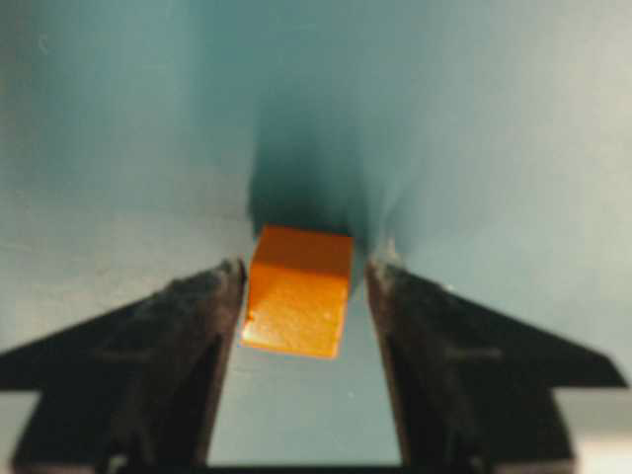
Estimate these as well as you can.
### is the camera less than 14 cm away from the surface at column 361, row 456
no

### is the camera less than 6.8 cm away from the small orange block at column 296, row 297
no

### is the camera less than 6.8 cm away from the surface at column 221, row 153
no

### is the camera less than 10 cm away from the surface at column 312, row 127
no

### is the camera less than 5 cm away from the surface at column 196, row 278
no

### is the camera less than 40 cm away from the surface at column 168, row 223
yes

